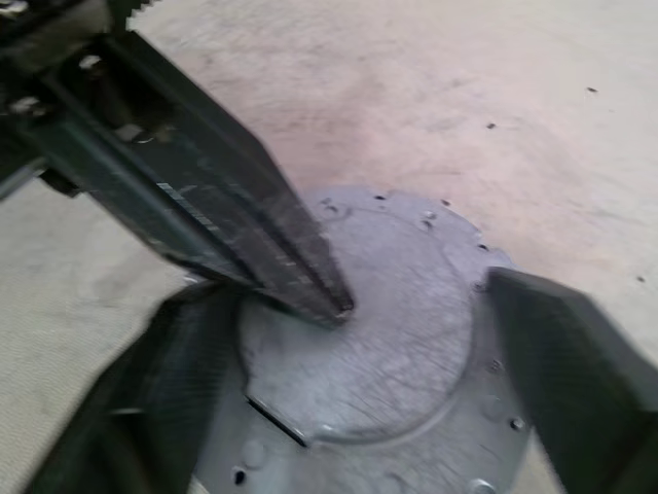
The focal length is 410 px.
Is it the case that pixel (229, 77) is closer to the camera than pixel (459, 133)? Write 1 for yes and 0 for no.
0

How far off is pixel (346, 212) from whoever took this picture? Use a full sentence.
From where the picture was taken, pixel (346, 212) is about 4.8 inches away.

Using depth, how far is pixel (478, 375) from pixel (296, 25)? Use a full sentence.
The segment joining pixel (478, 375) and pixel (296, 25) has a length of 10.0 inches.

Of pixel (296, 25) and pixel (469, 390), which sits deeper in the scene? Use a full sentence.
Of the pair pixel (296, 25) and pixel (469, 390), the one farther out is pixel (296, 25).

